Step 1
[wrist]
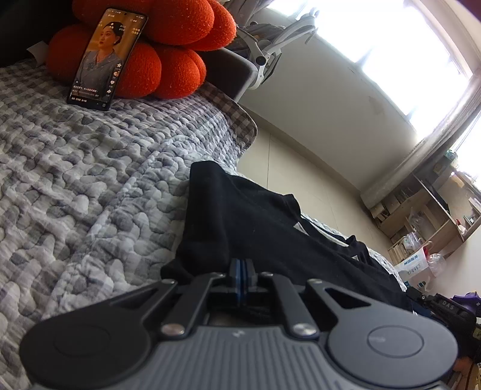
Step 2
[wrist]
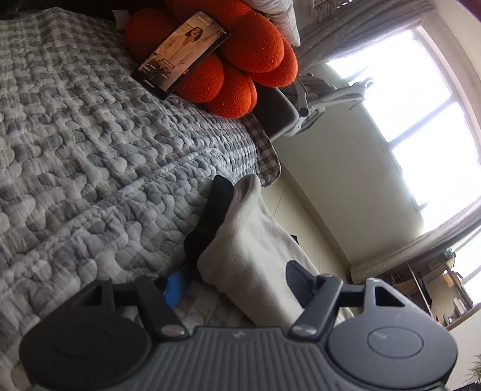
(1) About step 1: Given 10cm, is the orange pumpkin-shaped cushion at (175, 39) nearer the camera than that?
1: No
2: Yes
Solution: 1
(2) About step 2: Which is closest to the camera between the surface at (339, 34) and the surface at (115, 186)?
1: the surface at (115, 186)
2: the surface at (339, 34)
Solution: 1
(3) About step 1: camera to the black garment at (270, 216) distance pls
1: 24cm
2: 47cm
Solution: 1
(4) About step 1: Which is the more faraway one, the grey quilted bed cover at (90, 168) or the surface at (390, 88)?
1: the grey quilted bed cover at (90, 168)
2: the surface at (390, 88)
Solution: 2
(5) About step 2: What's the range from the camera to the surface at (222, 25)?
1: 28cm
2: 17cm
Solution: 1
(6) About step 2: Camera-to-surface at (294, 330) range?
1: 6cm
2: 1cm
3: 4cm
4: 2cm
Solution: 1
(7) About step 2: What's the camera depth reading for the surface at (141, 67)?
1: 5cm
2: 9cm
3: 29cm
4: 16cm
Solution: 3
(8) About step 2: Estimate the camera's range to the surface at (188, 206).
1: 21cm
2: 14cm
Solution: 1
